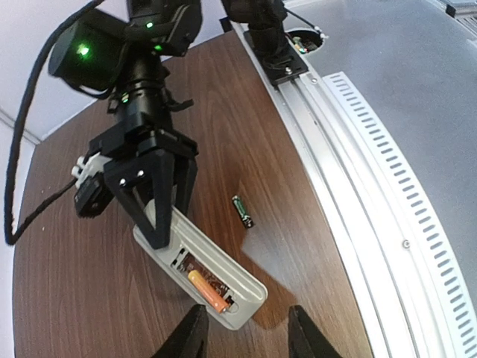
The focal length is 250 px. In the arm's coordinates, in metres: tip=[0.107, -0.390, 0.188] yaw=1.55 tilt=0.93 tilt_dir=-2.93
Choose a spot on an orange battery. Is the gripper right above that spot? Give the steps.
Orange battery: pixel (212, 297)
Where the gripper would land: (297, 307)
Gap right in the picture ≈ -0.053 m
Gap up in the picture ≈ 0.010 m
Picture right, in the arm's axes = (cos(yaw), sin(yaw)) = (cos(1.55), sin(1.55)) = (0.021, 1.000)
Picture up, in the arm's axes = (-sin(yaw), cos(yaw)) = (-1.000, 0.021)
Move = gap right × picture right + gap up × picture up = -0.053 × (0.021, 1.000) + 0.010 × (-1.000, 0.021) = (-0.011, -0.053) m
New position = tip + move = (0.107, -0.390) + (-0.011, -0.053) = (0.096, -0.443) m
Length of the move = √((-0.011)² + (-0.053)²) = 0.054 m
Lined up (within 0.02 m)? 0.054 ≥ 0.02, so no
